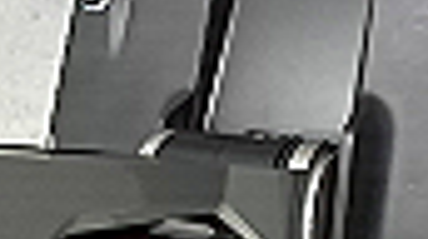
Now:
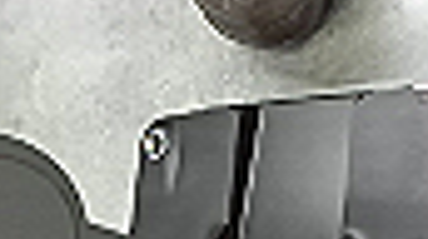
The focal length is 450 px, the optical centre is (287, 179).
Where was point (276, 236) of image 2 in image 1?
[260, 108]
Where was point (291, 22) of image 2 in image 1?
out of view
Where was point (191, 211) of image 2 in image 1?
[144, 77]
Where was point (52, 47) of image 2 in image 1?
out of view
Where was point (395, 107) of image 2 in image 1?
out of view
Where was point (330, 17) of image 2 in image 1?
out of view
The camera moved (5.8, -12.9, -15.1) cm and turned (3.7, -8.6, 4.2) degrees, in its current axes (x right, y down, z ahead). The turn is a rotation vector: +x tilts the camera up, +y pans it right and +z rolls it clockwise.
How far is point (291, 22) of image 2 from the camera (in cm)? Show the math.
In image 1: out of view, so can't triangulate
Depth by eye ≈ 81.5 cm
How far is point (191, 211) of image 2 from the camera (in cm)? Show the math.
In image 1: (144, 77)
Lens distortion: small
Corrected for the turn = (144, 77) rotated by (-3.7, 8.6, -4.2) degrees = (211, 118)
Disparity in y = 118 - 211 = -93 px
Pixels from centre = 118 - 179 = -61 px
Depth = (focal length × move down - pixels from centre × move ahead) / disparity = (450 × (-12.9) - (-61) × (-15.1)) / (-93) = (-5805 - 921.1) / (-93) = -6726.1 / (-93) = 72.3 cm
